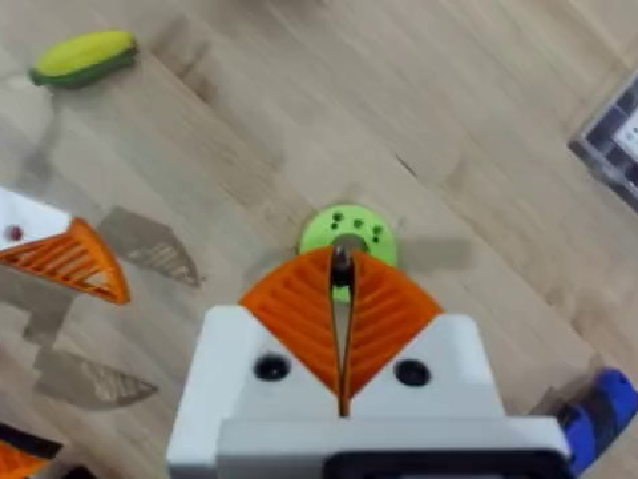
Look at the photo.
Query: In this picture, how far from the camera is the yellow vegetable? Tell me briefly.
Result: Its depth is about 42.0 cm.
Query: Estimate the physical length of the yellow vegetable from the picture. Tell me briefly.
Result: About 9.9 cm.
